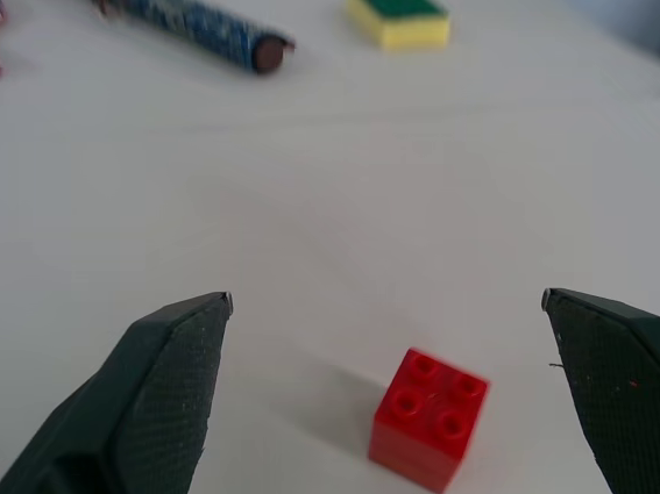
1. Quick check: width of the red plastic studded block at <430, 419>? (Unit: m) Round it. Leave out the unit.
0.03
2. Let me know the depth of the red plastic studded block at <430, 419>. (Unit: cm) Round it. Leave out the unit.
15
